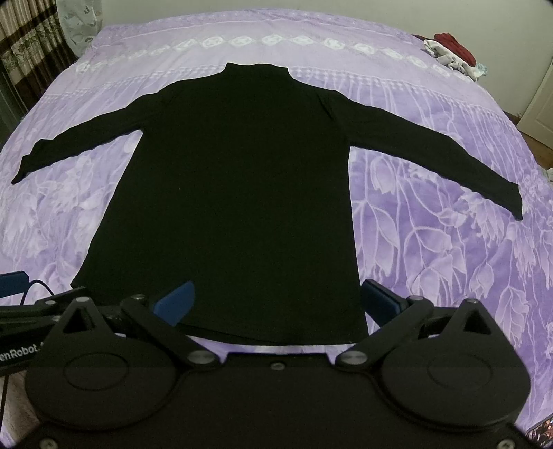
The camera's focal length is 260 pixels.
[request] What's nearer the camera in this picture, pixel <85, 317> or pixel <399, 189>?
[reply] pixel <85, 317>
[request] Find the distance between pixel <237, 257> and the camera. [centimetres] Number only.
[reply] 31
[request] From the camera, how far is pixel <487, 189> (centimetres)? Number only.
[reply] 38
[request] Is it more than 17 centimetres from the camera to pixel <277, 194>?
[reply] yes
[request] Looking at this photo, what's the depth of pixel <474, 281> (centimetres)? Number only.
[reply] 30
